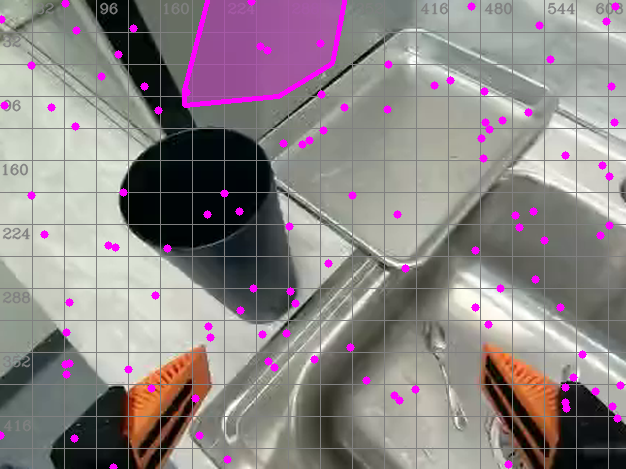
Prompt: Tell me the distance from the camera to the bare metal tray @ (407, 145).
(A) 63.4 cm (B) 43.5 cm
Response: B

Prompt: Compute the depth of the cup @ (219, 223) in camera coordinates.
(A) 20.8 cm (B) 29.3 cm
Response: B

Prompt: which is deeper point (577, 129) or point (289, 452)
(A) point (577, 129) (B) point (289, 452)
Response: A

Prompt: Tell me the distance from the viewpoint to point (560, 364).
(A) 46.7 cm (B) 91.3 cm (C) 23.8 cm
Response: A

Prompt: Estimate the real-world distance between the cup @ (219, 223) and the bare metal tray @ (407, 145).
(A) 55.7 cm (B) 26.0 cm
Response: B

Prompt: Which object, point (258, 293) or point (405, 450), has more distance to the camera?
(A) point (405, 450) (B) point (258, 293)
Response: A

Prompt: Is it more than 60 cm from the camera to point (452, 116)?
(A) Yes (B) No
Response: B

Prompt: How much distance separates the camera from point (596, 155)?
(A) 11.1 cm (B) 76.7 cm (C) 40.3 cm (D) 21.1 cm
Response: C

